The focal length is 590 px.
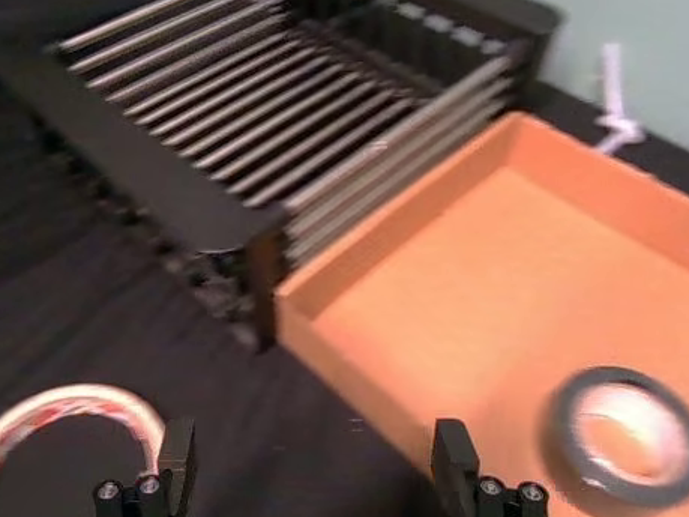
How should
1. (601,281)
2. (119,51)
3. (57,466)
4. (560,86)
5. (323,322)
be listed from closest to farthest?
(57,466)
(323,322)
(601,281)
(119,51)
(560,86)

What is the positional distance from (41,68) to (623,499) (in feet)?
1.10

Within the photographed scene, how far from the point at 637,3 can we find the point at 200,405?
0.37m

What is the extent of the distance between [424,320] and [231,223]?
12.5cm

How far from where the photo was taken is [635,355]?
30.1cm

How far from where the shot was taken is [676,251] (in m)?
0.34

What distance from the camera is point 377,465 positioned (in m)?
0.26

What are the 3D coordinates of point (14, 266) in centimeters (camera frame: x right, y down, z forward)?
(-19.0, 0.5, 32.4)

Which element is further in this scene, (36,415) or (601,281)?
(601,281)

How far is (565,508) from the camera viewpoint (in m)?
0.25

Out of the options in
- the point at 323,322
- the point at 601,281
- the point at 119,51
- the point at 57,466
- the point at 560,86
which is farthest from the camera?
the point at 560,86

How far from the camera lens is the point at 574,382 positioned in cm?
26.2

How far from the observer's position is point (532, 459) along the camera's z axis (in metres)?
0.26

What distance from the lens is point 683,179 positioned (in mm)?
391

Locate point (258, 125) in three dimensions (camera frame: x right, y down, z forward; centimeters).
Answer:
(-6.0, -9.2, 40.6)

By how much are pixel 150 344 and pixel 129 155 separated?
9.7 cm

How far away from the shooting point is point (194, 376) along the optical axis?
0.931 feet

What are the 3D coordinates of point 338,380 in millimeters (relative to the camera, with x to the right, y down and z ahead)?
(-3, 57, 274)

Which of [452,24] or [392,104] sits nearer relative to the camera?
[452,24]

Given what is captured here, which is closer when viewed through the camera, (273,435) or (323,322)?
(273,435)

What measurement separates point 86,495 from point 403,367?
0.15m

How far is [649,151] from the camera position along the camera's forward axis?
40.9 centimetres

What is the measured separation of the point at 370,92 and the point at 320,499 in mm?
288
